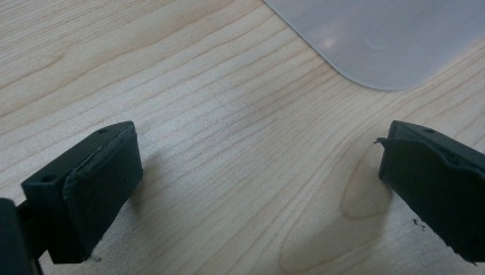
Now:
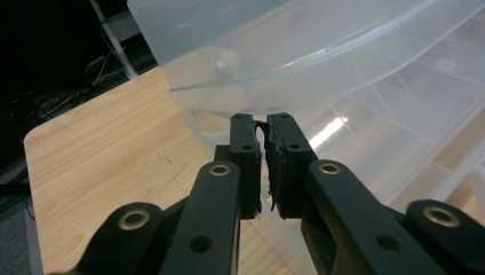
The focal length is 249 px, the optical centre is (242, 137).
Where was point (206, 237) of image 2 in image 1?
on the gripper
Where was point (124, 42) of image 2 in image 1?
out of view
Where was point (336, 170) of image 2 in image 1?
on the gripper
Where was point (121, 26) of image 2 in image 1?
out of view
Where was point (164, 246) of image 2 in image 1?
on the gripper
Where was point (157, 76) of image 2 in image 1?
out of view
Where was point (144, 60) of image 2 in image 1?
out of view
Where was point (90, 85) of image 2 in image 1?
out of view
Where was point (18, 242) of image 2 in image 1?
out of view
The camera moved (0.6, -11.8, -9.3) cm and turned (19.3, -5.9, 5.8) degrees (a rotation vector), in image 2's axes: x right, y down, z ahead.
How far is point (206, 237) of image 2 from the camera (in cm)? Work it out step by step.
Match in image 1: it moves with the camera, so can't triangulate
Depth: about 5.3 cm
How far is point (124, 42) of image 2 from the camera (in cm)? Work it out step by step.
Match in image 1: out of view, so can't triangulate
Depth: about 186.0 cm
